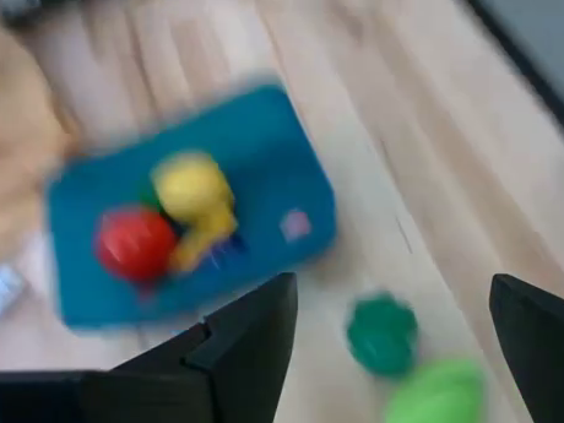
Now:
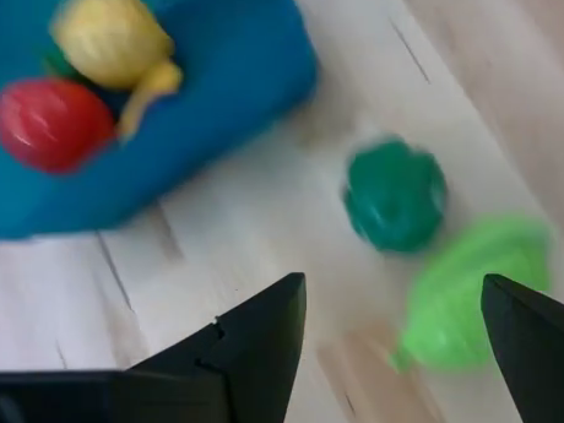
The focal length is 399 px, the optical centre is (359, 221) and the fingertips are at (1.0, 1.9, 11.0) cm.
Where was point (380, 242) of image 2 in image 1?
[372, 367]
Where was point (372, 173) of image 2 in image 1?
[370, 320]
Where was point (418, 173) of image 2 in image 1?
[401, 323]
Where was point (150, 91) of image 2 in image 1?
[210, 231]
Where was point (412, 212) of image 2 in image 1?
[392, 348]
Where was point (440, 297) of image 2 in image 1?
[411, 415]
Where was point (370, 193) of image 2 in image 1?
[366, 331]
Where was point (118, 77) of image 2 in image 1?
[189, 217]
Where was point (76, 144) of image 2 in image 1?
[153, 264]
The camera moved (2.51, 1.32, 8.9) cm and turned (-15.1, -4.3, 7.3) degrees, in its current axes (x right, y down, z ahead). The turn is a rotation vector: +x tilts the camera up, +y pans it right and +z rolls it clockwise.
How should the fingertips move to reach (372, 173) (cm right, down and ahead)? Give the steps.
Same point in image 1: (370, 320)
Lens distortion: small
Without the rotation = (370, 320) rotated by (15.1, 4.3, -7.3) degrees = (405, 209)
Parallax in y = 209 - 173 = 36 px
Pixels from centre = 209 - 221 = -12 px
Depth = (focal length · move down - pixels from centre · move ahead) / parallax = (399 · 1.32 - (-12) · 8.9) / 36 = (526.68 - (-106.8)) / 36 = 633.48 / 36 = 17.6 cm
Right of the camera = (x - centre x) · depth / focal length = (372 - 359) · 17.6 / 399 = 0.6 cm
Down from the camera = (y - centre y) · depth / focal length = (173 - 221) · 17.6 / 399 = -2.1 cm
Offset = (right, down, depth) - fingertips = (0.6, -2.1, 17.6) - (1.0, 1.9, 11.0) = (-0.4, -4.0, 6.6) cm
Between the fingers? no
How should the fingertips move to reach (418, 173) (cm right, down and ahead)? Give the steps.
Same point in image 1: (401, 323)
Lens distortion: small
Without the rotation = (401, 323) rotated by (15.1, 4.3, -7.3) degrees = (436, 209)
Parallax in y = 209 - 173 = 36 px
Pixels from centre = 209 - 221 = -12 px
Depth = (focal length · move down - pixels from centre · move ahead) / parallax = (399 · 1.32 - (-12) · 8.9) / 36 = (526.68 - (-106.8)) / 36 = 633.48 / 36 = 17.6 cm
Right of the camera = (x - centre x) · depth / focal length = (418 - 359) · 17.6 / 399 = 2.6 cm
Down from the camera = (y - centre y) · depth / focal length = (173 - 221) · 17.6 / 399 = -2.1 cm
Offset = (right, down, depth) - fingertips = (2.6, -2.1, 17.6) - (1.0, 1.9, 11.0) = (1.6, -4.0, 6.6) cm
Between the fingers? no
